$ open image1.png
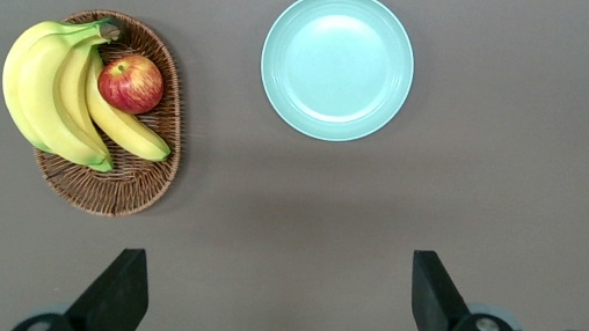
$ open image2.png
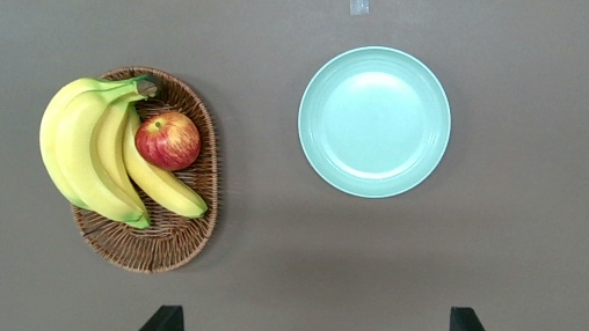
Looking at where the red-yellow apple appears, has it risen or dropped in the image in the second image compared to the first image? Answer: Dropped.
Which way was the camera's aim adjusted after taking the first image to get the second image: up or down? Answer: Up.
